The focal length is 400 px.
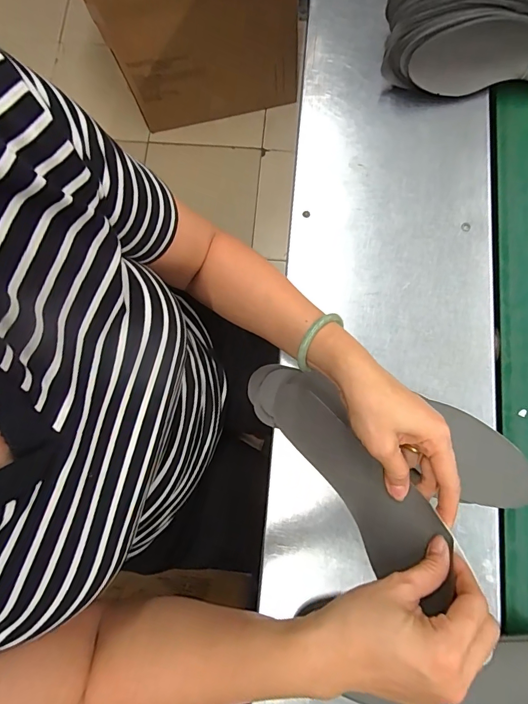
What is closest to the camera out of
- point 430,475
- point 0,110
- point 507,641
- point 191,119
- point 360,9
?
point 0,110

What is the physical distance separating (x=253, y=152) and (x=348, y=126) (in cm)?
92.9

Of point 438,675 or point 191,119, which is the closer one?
point 438,675

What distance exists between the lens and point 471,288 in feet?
1.501

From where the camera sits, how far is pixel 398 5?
1.459 ft

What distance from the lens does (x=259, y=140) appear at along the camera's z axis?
130.7 centimetres

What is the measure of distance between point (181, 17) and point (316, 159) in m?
0.823

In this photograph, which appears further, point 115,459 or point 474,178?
point 474,178

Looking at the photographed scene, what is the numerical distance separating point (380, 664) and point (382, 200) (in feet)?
1.484

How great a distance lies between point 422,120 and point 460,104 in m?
0.055

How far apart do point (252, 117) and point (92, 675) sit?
145.8 centimetres

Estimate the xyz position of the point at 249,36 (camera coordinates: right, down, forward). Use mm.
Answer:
(-37, -867, 1007)

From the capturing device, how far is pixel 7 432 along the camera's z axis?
21.2 centimetres

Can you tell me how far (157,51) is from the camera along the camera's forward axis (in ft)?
3.440

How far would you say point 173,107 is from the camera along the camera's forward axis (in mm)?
1228

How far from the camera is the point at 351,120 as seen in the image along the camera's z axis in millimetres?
492

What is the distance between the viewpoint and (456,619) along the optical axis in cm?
26.2

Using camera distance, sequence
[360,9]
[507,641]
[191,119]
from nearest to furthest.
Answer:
[507,641] < [360,9] < [191,119]

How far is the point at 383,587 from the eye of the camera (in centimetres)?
28.5

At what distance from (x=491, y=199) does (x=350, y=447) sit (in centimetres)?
36.4

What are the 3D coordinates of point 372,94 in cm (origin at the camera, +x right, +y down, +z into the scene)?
(14.7, -34.6, 49.3)

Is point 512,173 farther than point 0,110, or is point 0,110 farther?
point 512,173

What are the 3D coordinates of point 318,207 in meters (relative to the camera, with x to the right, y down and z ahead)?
(0.071, -0.186, 0.481)
